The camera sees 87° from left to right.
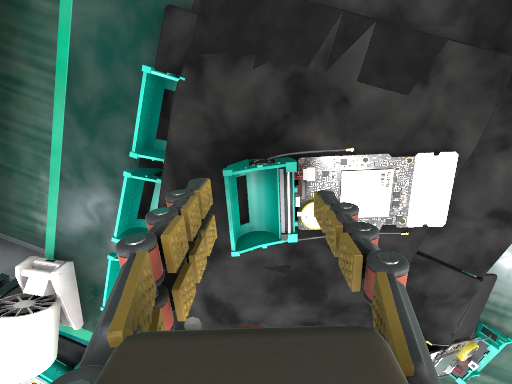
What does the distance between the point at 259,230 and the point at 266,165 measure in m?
0.07

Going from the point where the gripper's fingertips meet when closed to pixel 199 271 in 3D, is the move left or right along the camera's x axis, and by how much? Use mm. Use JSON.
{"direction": "left", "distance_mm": 35}

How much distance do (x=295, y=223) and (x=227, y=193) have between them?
0.06m

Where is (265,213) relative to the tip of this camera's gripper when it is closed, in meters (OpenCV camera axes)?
(0.003, 0.002, 0.059)

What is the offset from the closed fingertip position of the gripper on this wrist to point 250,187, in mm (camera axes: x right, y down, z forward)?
(-9, -20, 53)

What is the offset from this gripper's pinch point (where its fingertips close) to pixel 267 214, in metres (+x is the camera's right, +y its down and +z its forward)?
(0.005, 0.003, 0.058)

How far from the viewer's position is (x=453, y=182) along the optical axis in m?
0.22

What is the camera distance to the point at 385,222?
22.8 cm

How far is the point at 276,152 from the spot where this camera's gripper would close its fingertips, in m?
0.07

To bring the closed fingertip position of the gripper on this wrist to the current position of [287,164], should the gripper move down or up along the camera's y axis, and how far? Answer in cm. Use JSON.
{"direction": "up", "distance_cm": 3.6}

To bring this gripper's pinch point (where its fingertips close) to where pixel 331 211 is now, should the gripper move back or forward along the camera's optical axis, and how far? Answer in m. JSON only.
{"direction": "back", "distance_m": 0.019}

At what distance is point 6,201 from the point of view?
0.38 metres

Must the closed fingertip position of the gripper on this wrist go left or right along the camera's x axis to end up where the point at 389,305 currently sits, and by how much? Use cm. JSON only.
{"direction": "right", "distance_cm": 3.6}

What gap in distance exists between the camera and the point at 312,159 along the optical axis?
8.45 inches

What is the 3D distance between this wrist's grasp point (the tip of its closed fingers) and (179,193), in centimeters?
5.3

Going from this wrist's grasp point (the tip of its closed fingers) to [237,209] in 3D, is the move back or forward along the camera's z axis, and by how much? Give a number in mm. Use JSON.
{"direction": "forward", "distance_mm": 50}

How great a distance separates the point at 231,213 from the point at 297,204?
0.174 ft

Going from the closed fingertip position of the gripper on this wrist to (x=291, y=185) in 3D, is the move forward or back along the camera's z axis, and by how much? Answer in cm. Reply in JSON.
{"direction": "forward", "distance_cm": 4.1}

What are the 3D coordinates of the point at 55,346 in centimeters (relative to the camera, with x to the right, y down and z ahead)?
(-21.5, 16.6, 29.0)

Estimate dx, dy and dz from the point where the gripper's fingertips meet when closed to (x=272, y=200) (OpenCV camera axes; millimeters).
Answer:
(9, -9, 50)
